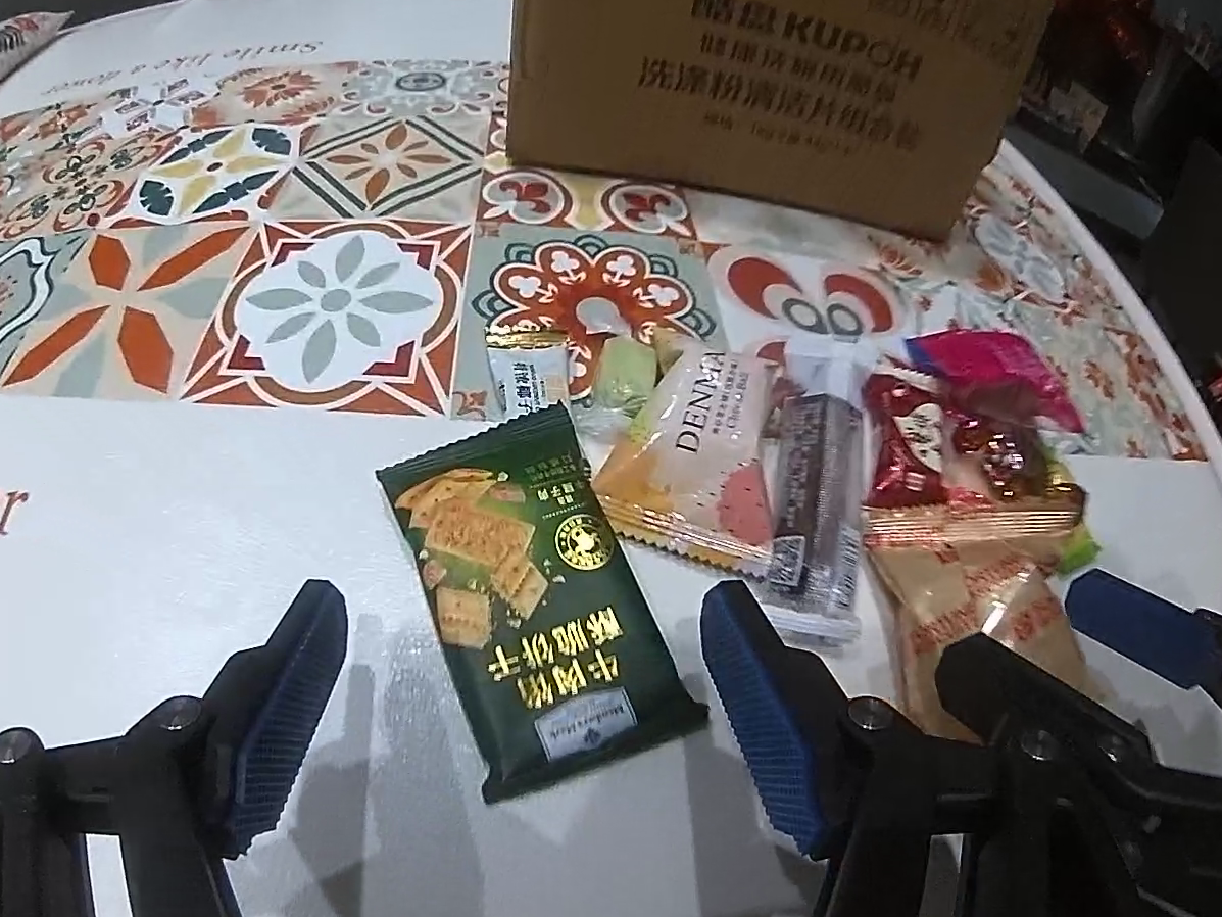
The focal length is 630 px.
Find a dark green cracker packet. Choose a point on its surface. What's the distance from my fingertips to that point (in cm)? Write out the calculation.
Where the fingertips would meet: pixel (522, 591), depth: about 13.1 cm
Dark green cracker packet: pixel (532, 602), depth: about 13.6 cm
Ahead = object depth - fingertip depth = 13.6 - 13.1 = 0.5 cm
Right of the fingertips: about 0.2 cm
Down from the fingertips: about 0.4 cm
Distance = sqrt(ahead^2 + right^2 + down^2) = sqrt(0.5^2 + 0.2^2 + 0.4^2) = 0.7 cm
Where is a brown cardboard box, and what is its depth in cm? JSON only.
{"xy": [767, 61], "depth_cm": 20.9}
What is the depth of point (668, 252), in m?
0.238
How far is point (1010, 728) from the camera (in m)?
0.078
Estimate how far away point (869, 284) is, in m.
0.240
